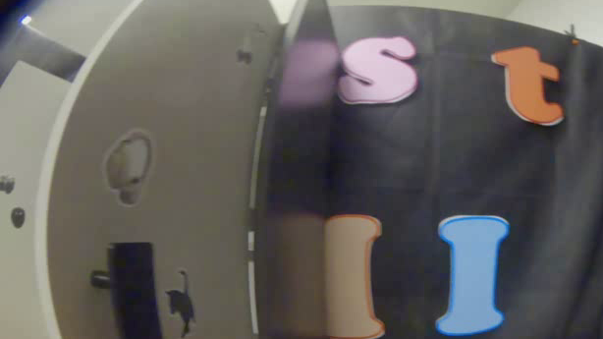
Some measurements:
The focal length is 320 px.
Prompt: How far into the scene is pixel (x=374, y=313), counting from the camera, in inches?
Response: 23.7 in

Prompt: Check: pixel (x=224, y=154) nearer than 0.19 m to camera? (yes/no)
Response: no

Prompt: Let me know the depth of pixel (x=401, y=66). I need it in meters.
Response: 0.711 m

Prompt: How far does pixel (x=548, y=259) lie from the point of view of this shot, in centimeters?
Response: 50.4 cm

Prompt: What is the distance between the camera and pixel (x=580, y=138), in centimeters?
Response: 53.0 cm

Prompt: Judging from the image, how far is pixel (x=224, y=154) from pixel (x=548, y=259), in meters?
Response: 0.683 m

